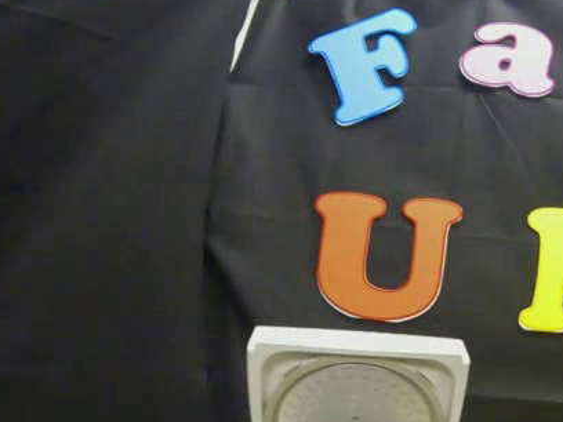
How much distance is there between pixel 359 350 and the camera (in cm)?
39.4

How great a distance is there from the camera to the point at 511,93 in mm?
850

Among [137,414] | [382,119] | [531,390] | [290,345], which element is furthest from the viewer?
[382,119]

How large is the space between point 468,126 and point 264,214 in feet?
1.636

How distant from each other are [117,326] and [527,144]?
0.932m

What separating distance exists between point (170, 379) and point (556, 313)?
82.9 centimetres

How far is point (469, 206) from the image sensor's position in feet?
2.778

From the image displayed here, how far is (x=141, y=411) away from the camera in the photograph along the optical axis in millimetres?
798

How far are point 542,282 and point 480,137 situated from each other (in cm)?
37.8

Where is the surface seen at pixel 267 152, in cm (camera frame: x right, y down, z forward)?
(-4.0, -15.5, 103.6)

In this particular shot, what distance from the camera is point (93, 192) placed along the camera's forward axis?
79.7 centimetres

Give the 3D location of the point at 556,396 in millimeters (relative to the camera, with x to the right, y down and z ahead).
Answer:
(521, 411, 661)

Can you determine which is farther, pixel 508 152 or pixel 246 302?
pixel 246 302

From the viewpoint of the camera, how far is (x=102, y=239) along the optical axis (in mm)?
806

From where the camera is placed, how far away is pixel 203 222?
1002mm

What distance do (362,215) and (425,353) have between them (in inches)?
22.39

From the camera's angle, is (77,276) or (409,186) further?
(409,186)

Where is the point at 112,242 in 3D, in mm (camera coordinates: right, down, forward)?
(-337, 51, 822)

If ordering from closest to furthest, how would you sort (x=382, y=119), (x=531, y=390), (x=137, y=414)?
(x=531, y=390) < (x=137, y=414) < (x=382, y=119)

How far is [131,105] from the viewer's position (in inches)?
33.91

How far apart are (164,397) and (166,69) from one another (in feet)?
2.553

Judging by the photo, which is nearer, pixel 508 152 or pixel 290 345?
pixel 290 345

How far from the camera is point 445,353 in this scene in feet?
1.245
